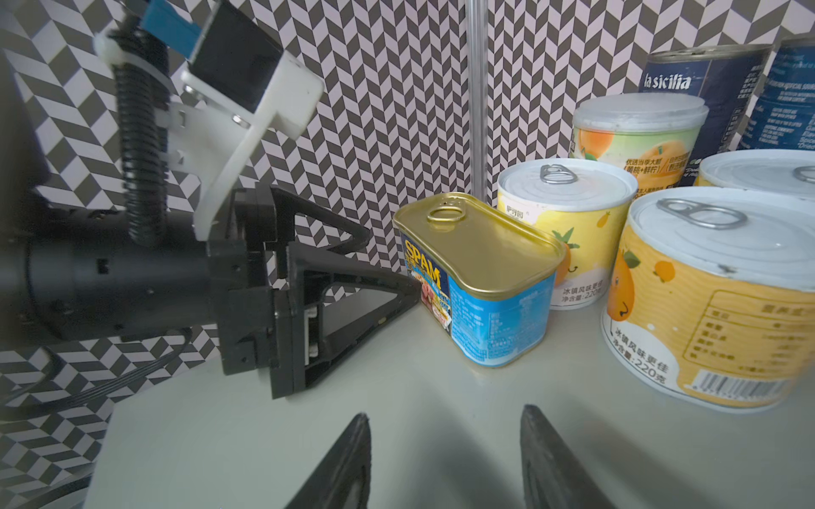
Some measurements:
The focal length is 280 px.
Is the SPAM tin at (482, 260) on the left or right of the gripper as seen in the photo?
right
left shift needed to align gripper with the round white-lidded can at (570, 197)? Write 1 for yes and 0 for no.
0
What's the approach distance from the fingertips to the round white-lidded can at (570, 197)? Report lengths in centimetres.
about 9 centimetres
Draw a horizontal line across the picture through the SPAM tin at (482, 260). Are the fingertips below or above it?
below
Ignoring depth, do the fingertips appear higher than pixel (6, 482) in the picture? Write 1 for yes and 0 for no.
1
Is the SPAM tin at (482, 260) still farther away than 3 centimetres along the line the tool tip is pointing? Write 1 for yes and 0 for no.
1
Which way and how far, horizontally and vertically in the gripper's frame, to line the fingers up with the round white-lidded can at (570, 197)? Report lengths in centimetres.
right by 7 centimetres, up by 5 centimetres
